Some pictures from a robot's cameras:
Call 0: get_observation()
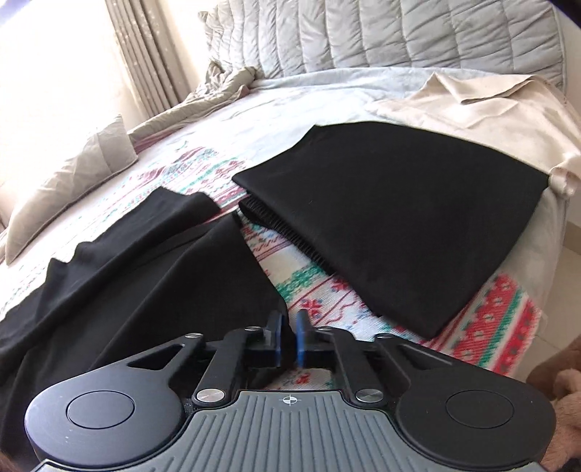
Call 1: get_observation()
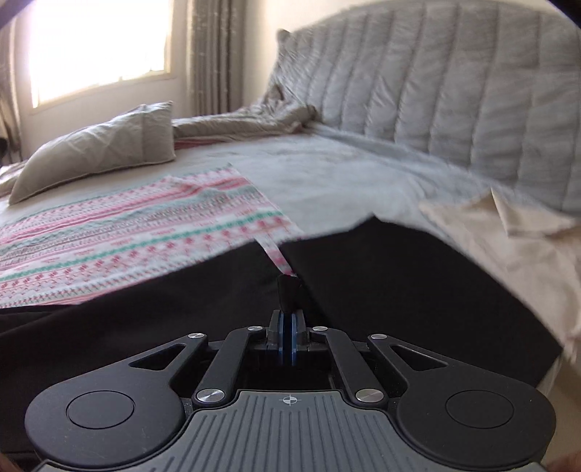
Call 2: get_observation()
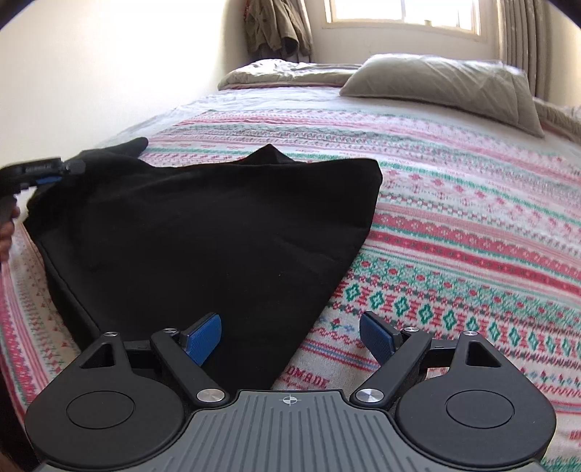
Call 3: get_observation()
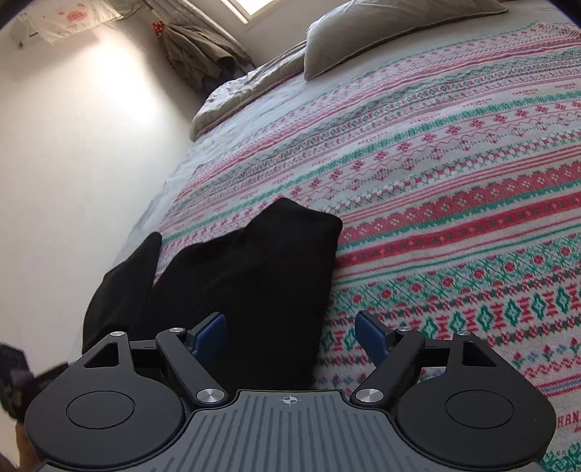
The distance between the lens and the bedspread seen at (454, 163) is 7.7 inches.
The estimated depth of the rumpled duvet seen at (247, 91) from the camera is 37.7 inches.
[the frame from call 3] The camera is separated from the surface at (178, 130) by 69.9 inches.
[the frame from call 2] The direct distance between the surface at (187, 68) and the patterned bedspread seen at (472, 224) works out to 82.0 inches.
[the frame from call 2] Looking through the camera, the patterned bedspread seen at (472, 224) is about 8.7 inches away.
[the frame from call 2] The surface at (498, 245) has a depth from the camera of 7.7 inches.
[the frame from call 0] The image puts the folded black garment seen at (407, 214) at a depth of 7.5 inches.
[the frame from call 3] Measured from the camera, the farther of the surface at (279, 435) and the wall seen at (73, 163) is the wall seen at (73, 163).
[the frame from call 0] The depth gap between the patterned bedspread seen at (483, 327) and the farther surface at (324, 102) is 17.6 inches.
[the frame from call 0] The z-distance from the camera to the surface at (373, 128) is 13.2 inches.
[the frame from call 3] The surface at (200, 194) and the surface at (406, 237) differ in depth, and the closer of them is the surface at (406, 237).
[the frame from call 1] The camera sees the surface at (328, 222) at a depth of 16.5 inches.
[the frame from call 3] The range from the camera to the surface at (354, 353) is 6.3 inches.
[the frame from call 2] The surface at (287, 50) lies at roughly 70.8 inches from the camera.
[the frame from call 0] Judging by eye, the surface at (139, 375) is 2.2 inches from the camera.
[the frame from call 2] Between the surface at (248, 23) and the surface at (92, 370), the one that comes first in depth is the surface at (92, 370).
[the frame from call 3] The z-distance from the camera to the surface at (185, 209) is 22.4 inches.
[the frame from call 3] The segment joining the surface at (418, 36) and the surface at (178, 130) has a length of 71.5 inches.
